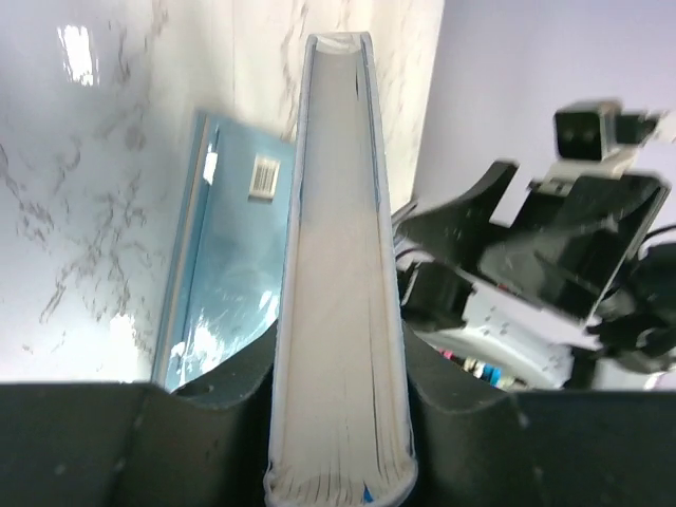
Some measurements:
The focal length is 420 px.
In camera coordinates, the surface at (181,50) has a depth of 223 mm.
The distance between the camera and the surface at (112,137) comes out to 200 mm.
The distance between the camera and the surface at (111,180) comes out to 205 mm.
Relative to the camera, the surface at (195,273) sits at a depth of 271 mm.
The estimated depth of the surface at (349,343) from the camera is 79 mm.
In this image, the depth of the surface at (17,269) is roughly 176 mm.
